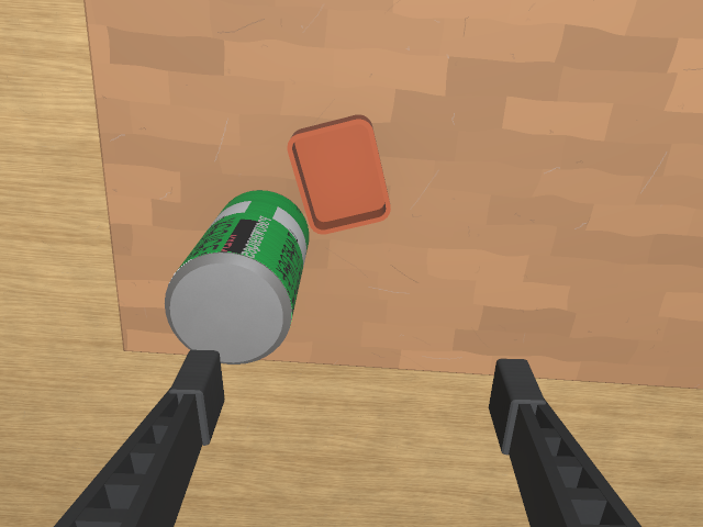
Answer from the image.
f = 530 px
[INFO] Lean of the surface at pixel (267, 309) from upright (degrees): 90°
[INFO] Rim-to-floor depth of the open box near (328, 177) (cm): 1.7 centimetres
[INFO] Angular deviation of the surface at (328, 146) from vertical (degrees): 90°
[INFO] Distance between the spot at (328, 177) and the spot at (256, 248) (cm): 10.7 centimetres
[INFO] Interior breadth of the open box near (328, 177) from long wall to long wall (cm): 5.0 centimetres
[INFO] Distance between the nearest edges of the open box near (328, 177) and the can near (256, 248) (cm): 0.4 centimetres
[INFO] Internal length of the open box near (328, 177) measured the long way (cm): 6.3 centimetres
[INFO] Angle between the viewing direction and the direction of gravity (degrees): 24°
